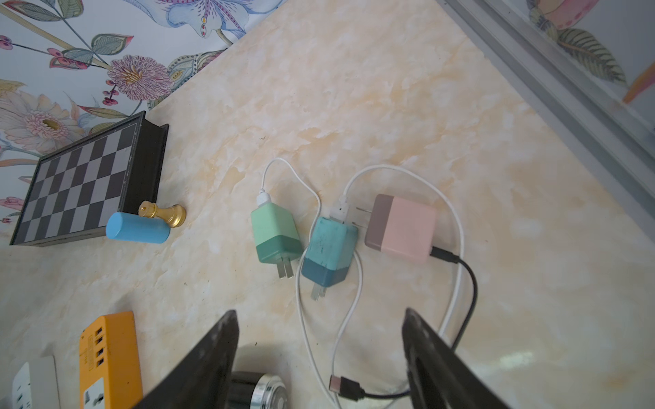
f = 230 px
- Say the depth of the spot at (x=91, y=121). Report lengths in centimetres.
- About 42.7 centimetres.
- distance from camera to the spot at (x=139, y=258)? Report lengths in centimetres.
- About 31.8 centimetres.
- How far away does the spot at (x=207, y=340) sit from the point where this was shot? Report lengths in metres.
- About 0.078 metres.
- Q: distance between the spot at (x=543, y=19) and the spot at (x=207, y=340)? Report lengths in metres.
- About 0.368 metres.
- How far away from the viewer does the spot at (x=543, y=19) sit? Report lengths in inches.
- About 9.0 inches.
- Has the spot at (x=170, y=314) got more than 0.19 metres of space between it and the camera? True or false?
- True.
